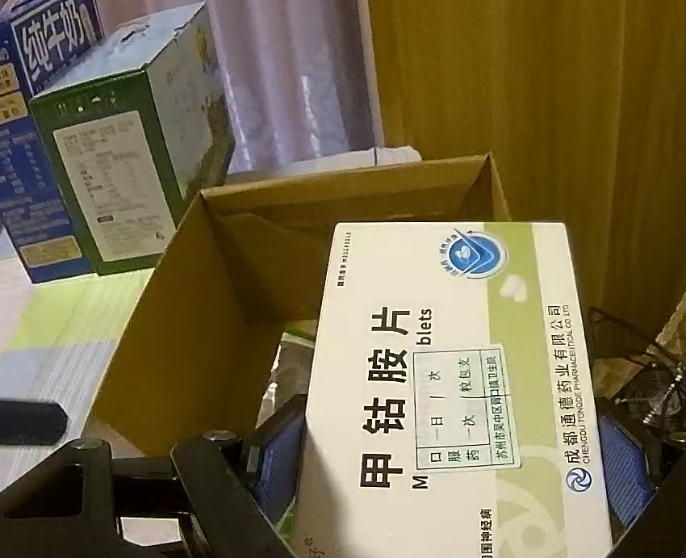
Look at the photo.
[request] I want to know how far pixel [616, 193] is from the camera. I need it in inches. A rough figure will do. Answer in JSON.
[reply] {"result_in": 30}
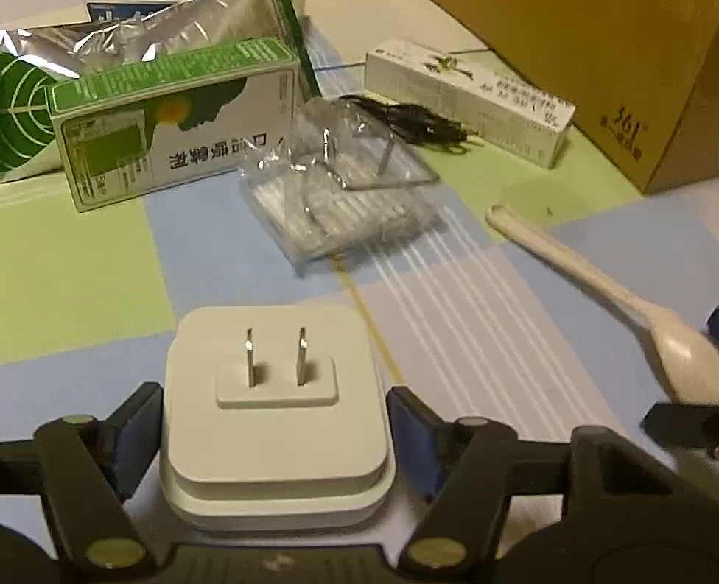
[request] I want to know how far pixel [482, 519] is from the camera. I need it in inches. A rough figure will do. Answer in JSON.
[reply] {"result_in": 3}
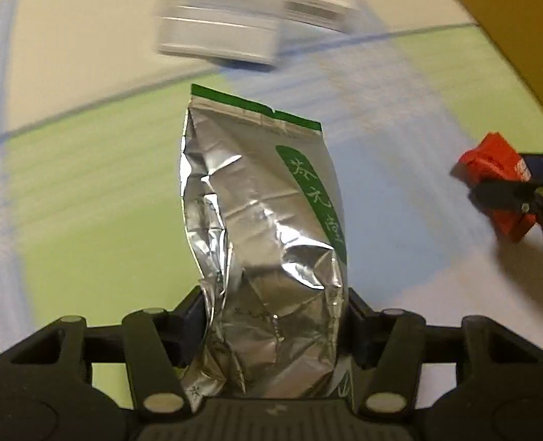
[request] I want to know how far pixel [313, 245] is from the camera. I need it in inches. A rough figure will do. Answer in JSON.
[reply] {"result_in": 5}
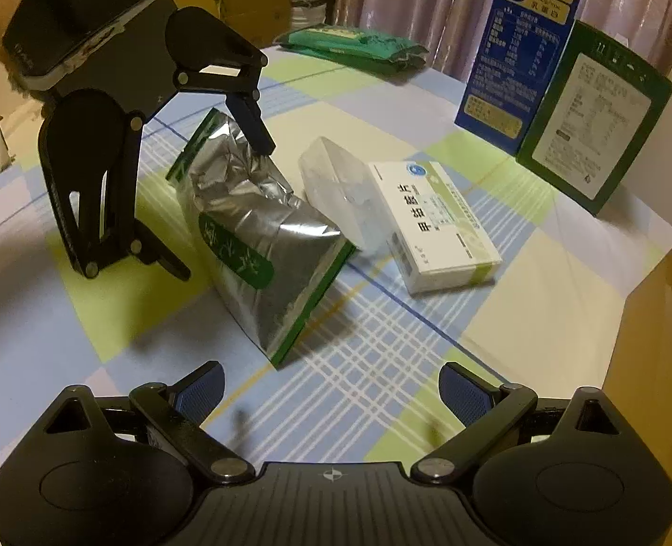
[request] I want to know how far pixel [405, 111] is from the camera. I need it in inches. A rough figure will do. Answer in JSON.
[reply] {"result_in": 16}
